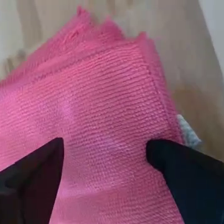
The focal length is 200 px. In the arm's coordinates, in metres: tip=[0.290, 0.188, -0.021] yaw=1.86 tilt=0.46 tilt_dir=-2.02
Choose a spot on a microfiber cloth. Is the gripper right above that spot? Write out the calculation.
Microfiber cloth: pixel (85, 118)
Going straight down, the gripper lands at: (114, 145)
Error right in the picture ≈ -0.013 m
Error up in the picture ≈ 0.015 m
Picture right, in the arm's axes = (cos(yaw), sin(yaw)) = (cos(1.86), sin(1.86)) = (-0.285, 0.958)
Picture up, in the arm's axes = (-sin(yaw), cos(yaw)) = (-0.958, -0.285)
Move = error right × picture right + error up × picture up = -0.013 × (-0.285, 0.958) + 0.015 × (-0.958, -0.285) = (-0.011, -0.017) m
New position = tip + move = (0.290, 0.188) + (-0.011, -0.017) = (0.279, 0.171) m
Distance to move = √((-0.011)² + (-0.017)²) = 0.02025 m
Lined up (within 0.02 m)? 0.02025 ≥ 0.02, so no
